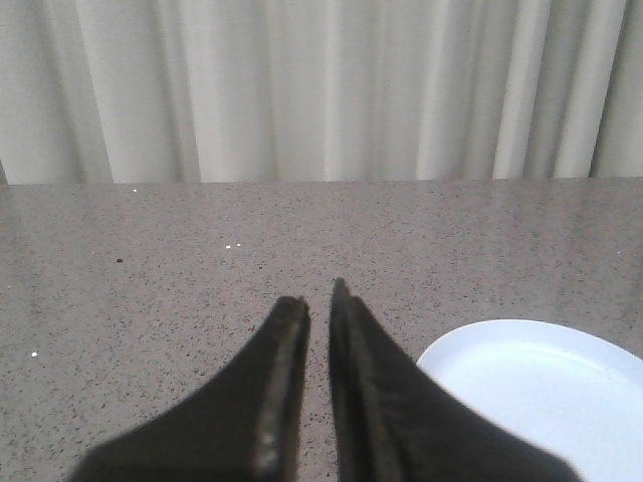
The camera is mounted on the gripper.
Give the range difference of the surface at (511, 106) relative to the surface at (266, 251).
4.6in

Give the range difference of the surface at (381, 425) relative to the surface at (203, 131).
-24.3in

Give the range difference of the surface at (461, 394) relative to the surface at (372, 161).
-14.1in

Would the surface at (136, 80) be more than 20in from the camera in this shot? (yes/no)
Yes

